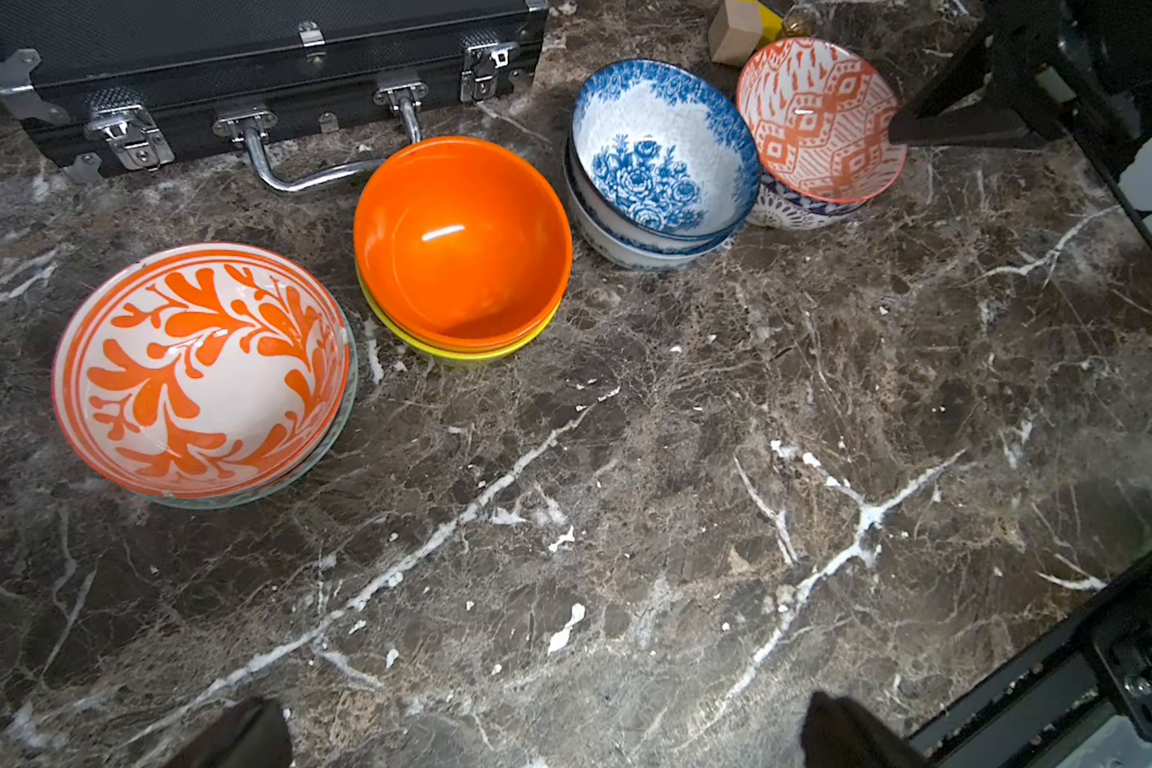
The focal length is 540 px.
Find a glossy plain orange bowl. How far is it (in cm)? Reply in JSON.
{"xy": [463, 240], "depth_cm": 31.3}
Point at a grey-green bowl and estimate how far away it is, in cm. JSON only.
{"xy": [339, 421], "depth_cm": 23.9}
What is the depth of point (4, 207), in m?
0.30
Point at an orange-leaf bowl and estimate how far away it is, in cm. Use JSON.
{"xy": [206, 367], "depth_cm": 27.1}
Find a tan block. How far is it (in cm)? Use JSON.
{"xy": [734, 26], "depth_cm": 42.1}
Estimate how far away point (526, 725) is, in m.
0.28
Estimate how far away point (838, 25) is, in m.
0.49
